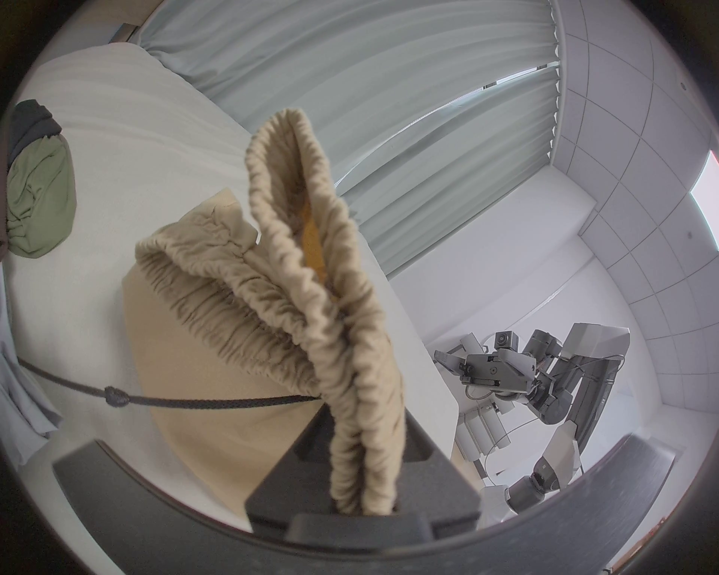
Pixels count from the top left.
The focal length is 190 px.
The surface at column 447, row 275 appears at a camera distance of 2.14 metres.
Looking at the surface at column 433, row 219 and the surface at column 432, row 414, the camera sits closer to the surface at column 432, row 414.
Of the surface at column 491, row 309 and the surface at column 390, row 166, the camera is farther from the surface at column 491, row 309.
The picture puts the surface at column 472, row 240 at a depth of 2.04 metres.
